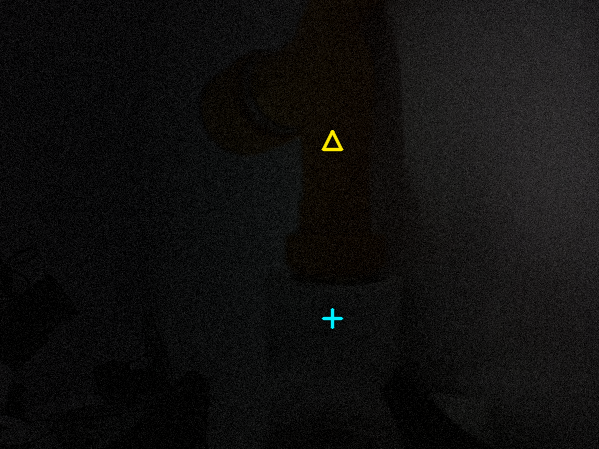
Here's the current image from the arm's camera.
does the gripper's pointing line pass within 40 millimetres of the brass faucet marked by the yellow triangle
No
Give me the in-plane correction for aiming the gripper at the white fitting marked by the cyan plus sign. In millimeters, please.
right by 7, up by 38
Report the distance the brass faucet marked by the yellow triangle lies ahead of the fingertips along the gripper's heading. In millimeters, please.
18
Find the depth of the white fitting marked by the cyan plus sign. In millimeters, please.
70
